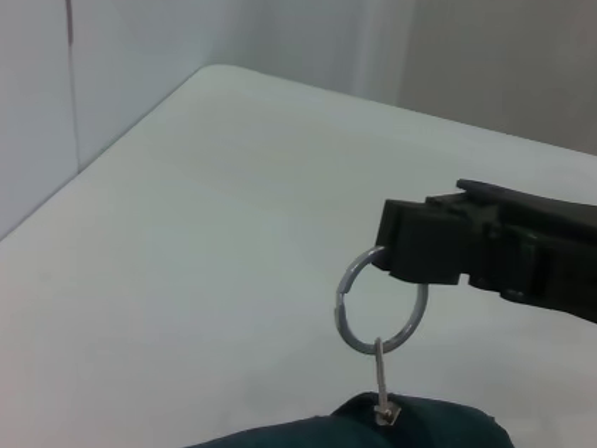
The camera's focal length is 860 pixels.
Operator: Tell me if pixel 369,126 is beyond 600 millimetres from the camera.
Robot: Yes.
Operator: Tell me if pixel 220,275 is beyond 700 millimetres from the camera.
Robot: No.
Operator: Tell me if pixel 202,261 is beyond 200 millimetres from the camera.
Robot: Yes.
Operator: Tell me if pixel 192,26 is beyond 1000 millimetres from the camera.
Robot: No.
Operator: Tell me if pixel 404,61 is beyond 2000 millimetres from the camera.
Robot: No.
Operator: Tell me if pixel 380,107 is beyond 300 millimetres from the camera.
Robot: Yes.
